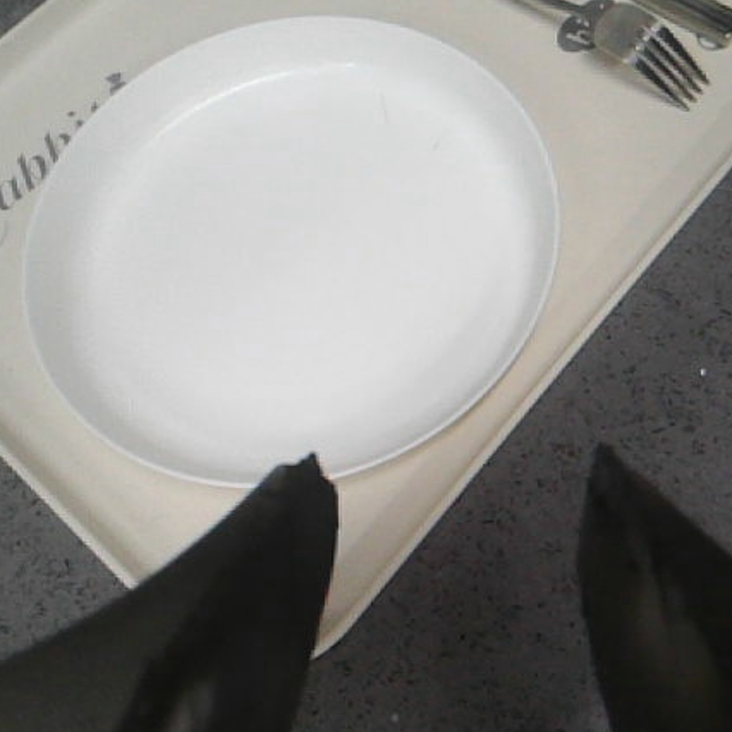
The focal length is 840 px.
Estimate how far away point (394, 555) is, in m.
0.26
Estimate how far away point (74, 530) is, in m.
0.26
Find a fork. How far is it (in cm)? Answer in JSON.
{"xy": [629, 35], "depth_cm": 32.6}
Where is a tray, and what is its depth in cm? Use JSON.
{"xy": [636, 160], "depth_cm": 31.2}
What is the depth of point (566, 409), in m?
0.28
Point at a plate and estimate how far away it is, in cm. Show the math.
Location: (289, 255)
Edges: (24, 279), (557, 220)
Span in pixels = sqrt((557 - 24)^2 + (279 - 220)^2) = 536 px
Real span ≈ 18.4 cm
Depth = focal length * real span / span in pixels = 840 * 18.4 / 536 = 28.8 cm
